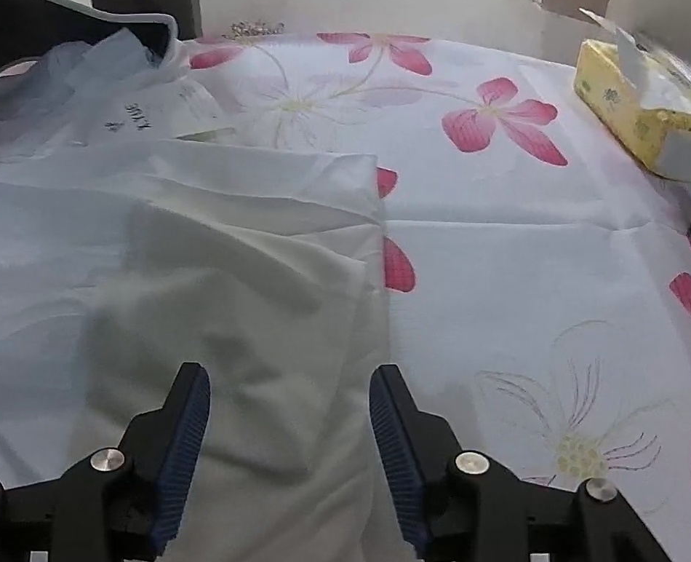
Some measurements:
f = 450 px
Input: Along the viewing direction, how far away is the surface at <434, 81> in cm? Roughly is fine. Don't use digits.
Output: twenty-nine centimetres
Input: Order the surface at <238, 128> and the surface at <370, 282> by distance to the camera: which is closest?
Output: the surface at <370, 282>
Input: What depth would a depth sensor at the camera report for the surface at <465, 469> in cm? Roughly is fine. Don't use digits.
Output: eight centimetres
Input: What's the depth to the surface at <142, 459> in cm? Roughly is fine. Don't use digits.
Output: eight centimetres
